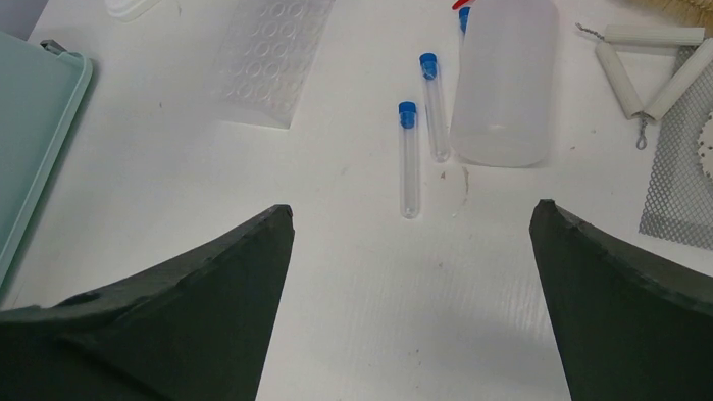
<question>How much more must the gripper move forward for its fingers to be level with the white squeeze bottle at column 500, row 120 (cm)? No need to be exact.</question>
<answer>9 centimeters.</answer>
<question>Which way is the white squeeze bottle, left or right of the gripper jaws?</question>
<answer>Right.</answer>
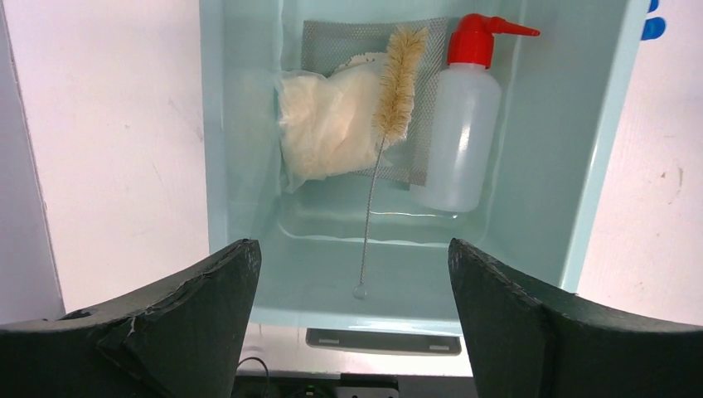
<question>How much more must the gripper move forward for its fingers to be level with the white squeeze bottle (cm)? No need to be exact.</question>
<answer>15 centimeters.</answer>
<question>Which way is the teal bin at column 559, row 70, left or right of the gripper jaws?</question>
<answer>Right.</answer>
